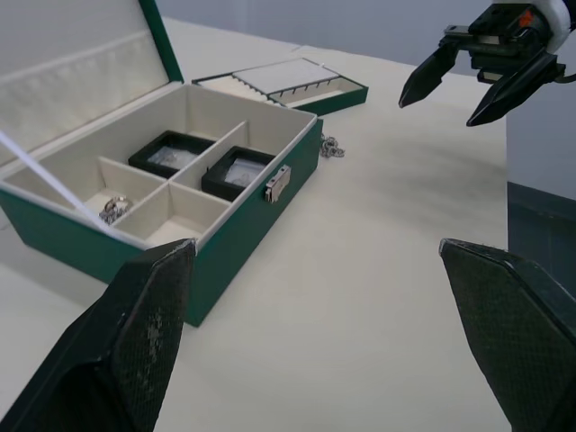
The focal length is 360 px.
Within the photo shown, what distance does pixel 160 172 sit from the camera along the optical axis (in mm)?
331

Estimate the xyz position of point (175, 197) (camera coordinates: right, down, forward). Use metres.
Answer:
(-0.092, -0.015, 0.293)

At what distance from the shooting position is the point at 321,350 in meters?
0.226

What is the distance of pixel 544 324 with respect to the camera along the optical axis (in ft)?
0.202

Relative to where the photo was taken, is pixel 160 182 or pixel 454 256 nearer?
pixel 454 256

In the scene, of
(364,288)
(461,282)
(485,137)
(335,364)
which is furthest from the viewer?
(485,137)

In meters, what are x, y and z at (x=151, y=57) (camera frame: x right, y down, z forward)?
(-0.145, -0.168, 0.374)

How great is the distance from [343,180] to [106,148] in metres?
0.228

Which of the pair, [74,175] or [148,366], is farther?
[74,175]

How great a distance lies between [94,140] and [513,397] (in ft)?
1.081

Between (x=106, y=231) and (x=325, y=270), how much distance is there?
156mm

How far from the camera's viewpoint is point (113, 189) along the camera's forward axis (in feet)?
1.058

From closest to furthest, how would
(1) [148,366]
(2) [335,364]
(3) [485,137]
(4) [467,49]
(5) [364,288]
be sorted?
(1) [148,366] < (2) [335,364] < (5) [364,288] < (4) [467,49] < (3) [485,137]

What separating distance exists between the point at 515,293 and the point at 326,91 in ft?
1.650

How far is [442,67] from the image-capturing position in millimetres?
336

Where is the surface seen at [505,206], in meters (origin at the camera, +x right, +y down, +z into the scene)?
(0.216, -0.009, 0.348)

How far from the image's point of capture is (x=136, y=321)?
6.3 centimetres

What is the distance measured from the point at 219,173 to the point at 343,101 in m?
0.248

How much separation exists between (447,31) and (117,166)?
1.053 ft

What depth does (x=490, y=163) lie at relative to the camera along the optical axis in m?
0.409

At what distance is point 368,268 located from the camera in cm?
27.9

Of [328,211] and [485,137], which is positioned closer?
[328,211]

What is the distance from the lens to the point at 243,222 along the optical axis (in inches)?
9.67
